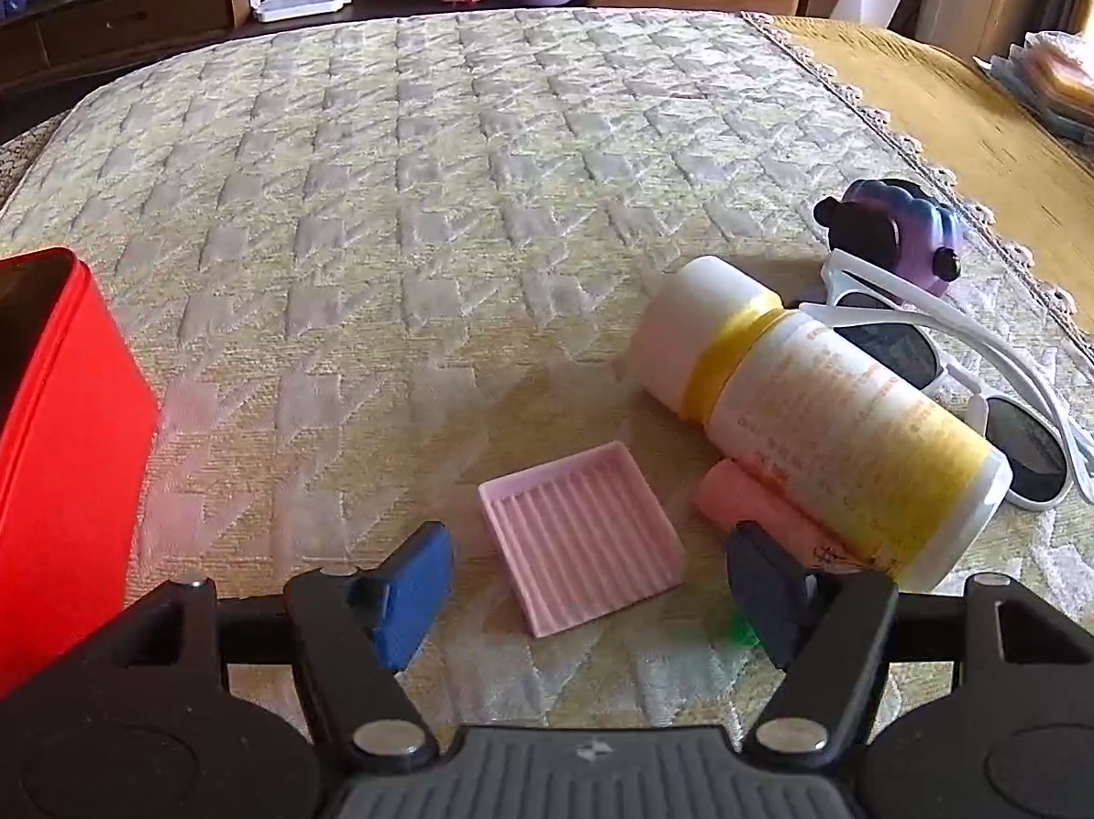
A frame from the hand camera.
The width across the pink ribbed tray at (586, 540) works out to 4.3 centimetres.
